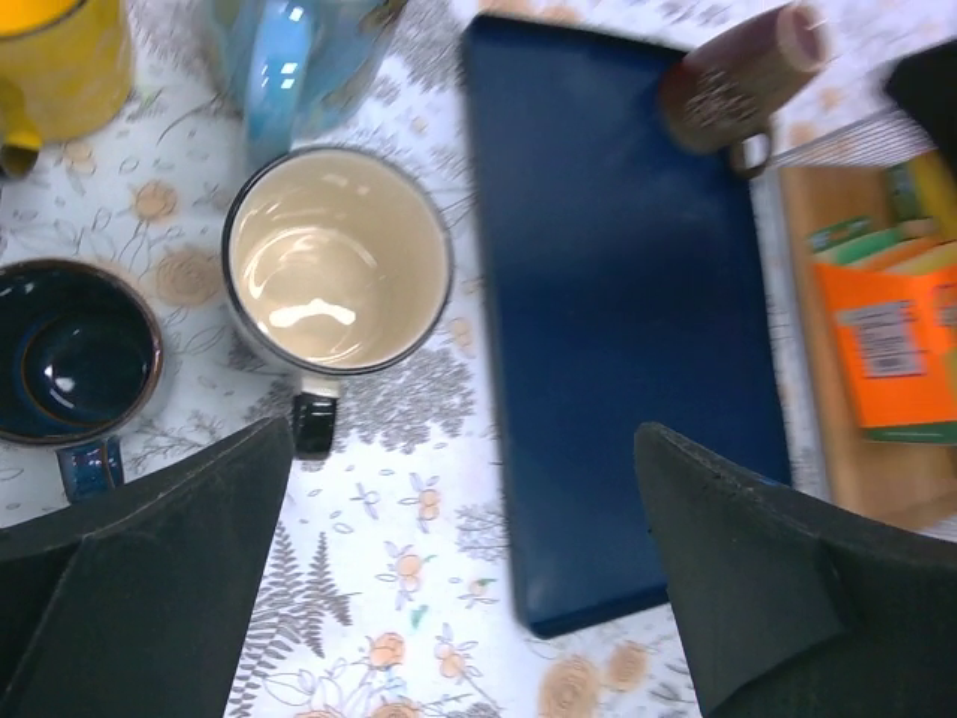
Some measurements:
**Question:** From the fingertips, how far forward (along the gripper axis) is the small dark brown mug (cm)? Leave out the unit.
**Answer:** 27.7

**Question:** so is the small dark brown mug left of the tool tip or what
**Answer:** No

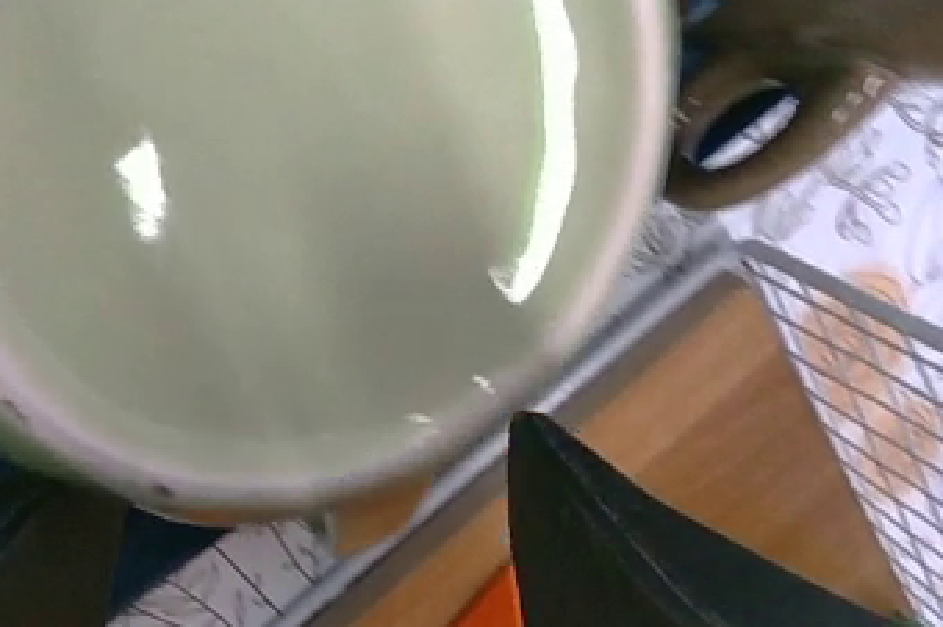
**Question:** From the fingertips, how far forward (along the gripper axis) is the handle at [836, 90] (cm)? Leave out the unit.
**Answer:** 5.2

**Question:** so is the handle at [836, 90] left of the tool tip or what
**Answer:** No

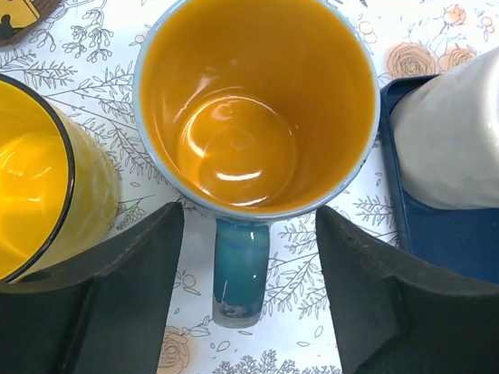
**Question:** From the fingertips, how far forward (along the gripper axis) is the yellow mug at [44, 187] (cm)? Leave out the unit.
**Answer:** 4.3

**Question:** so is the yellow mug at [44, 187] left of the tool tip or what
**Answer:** Yes

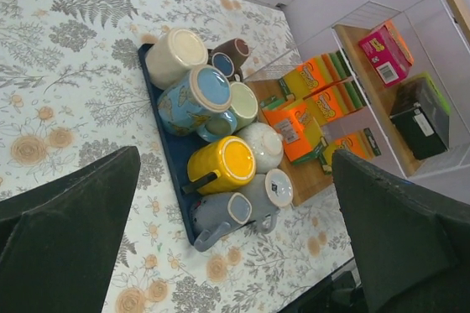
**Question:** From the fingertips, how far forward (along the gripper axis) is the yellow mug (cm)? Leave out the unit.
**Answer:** 18.0

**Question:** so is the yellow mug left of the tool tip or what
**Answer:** Yes

